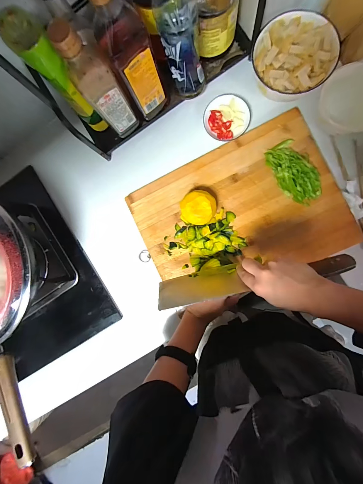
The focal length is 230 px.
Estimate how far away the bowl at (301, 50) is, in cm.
43.3
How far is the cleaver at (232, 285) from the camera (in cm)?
38.9
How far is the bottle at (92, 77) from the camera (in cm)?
39.2
